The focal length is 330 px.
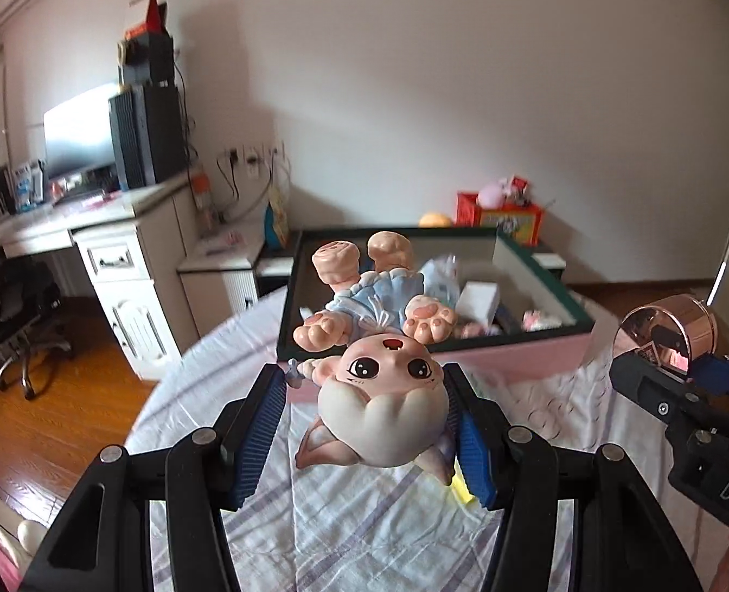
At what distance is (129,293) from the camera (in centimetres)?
91.5

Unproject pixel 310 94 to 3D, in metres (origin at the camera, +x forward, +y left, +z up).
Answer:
(1.113, 0.207, 0.777)

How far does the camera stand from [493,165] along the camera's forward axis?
1294 millimetres

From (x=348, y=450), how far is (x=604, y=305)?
2.020 m

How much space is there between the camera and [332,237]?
427 mm

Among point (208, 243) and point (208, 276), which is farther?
point (208, 243)

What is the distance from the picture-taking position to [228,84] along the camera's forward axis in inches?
41.38

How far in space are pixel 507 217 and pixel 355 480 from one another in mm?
1231

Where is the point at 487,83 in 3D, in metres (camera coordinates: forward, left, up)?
(1.109, -0.516, 0.873)

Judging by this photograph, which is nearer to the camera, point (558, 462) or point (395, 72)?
point (558, 462)

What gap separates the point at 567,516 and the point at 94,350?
1.833 metres

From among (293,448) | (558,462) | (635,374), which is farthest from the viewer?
(293,448)

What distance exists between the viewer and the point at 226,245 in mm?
1146

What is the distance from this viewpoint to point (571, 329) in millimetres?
250

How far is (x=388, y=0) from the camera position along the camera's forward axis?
91.9 centimetres

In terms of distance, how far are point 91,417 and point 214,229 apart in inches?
37.59

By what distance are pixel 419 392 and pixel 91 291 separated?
2.184m

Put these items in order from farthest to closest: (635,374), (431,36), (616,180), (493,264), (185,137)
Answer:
(616,180), (185,137), (431,36), (493,264), (635,374)

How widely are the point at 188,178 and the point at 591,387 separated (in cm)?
135.6

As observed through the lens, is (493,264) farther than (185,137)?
No

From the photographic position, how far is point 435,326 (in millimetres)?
94

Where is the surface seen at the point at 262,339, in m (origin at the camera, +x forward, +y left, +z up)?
(0.324, 0.103, -0.044)

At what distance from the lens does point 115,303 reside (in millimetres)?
932
